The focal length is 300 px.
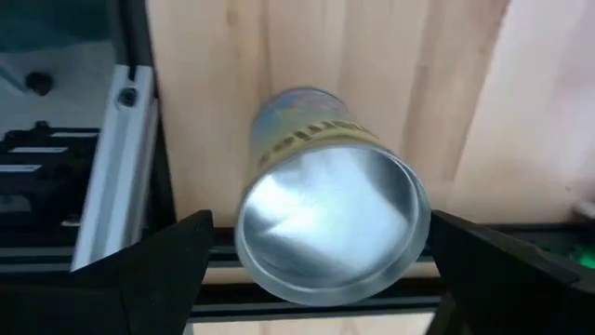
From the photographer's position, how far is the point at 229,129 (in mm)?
181

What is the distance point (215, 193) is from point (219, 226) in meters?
0.026

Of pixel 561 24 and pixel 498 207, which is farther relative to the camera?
pixel 498 207

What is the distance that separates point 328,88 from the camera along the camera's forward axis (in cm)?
17.6

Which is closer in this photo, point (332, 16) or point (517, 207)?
point (332, 16)

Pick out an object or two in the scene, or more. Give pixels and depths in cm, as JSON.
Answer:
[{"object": "silver-topped can", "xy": [327, 232], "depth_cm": 11.2}]

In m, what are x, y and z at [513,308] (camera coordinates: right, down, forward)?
(0.052, 0.033, 0.071)

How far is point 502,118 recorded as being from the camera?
0.195 metres

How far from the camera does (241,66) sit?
0.167m

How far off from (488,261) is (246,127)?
0.457 feet

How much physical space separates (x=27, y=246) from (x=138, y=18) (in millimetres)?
149

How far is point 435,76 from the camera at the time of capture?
0.179 meters

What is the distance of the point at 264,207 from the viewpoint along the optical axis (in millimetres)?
103

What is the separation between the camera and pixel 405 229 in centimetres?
11.4

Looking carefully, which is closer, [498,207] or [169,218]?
[169,218]

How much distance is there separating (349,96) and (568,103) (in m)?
0.147

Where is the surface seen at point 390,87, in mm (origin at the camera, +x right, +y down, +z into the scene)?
(56, -49, 179)

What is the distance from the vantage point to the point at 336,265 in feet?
0.382
